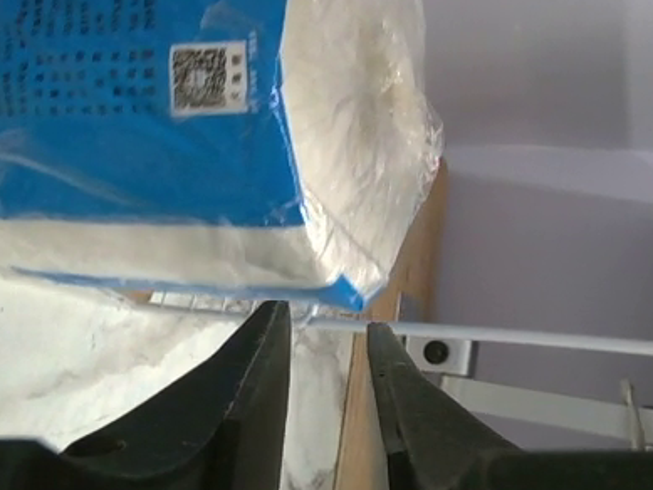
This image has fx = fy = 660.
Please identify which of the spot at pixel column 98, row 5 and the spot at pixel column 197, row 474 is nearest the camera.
The spot at pixel column 197, row 474.
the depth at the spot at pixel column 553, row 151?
0.752 m.
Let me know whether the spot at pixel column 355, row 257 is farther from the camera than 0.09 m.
Yes.
